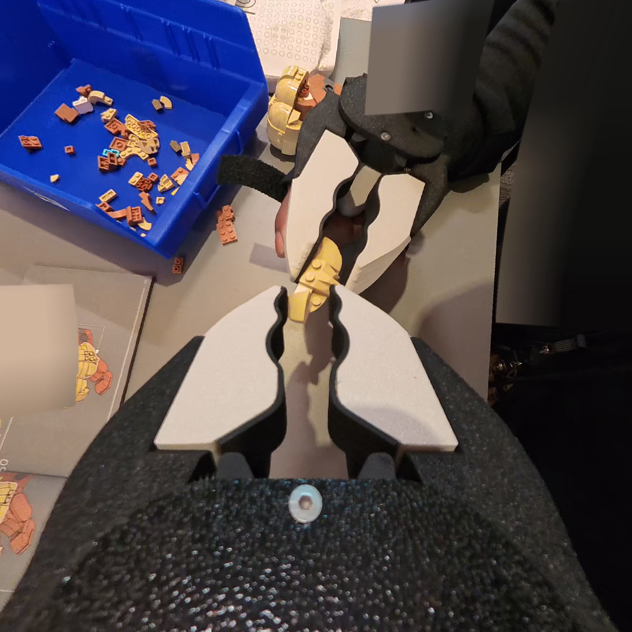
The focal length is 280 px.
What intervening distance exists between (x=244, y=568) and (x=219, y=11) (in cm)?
36.2

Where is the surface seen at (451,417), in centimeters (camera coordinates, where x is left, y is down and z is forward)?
(-3.3, 2.5, 7.0)

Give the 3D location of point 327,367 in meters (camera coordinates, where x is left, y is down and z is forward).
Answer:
(-0.010, 0.047, 0.260)

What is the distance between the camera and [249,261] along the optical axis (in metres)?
0.285

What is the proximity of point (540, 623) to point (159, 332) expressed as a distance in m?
0.289

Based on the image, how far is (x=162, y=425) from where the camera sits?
65 millimetres

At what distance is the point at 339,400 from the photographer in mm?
72

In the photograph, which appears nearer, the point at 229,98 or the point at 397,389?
the point at 397,389

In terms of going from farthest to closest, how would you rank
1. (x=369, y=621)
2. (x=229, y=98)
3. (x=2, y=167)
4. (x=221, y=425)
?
1. (x=229, y=98)
2. (x=2, y=167)
3. (x=221, y=425)
4. (x=369, y=621)

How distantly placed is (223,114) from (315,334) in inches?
11.12

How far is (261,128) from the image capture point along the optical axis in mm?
327

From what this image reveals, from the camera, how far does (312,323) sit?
10.64 inches

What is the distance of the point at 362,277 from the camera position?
14.8 cm

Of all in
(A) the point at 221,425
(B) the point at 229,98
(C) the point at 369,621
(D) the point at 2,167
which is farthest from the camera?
(B) the point at 229,98

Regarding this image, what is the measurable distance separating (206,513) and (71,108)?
465mm

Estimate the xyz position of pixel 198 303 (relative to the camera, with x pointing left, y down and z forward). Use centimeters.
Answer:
(11.6, -1.2, 27.3)

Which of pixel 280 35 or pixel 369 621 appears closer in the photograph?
pixel 369 621

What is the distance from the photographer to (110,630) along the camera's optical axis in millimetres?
36

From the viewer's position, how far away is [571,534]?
18.7 centimetres

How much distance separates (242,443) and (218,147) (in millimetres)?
277

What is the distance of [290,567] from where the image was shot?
42 mm

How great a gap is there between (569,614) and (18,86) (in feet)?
1.828
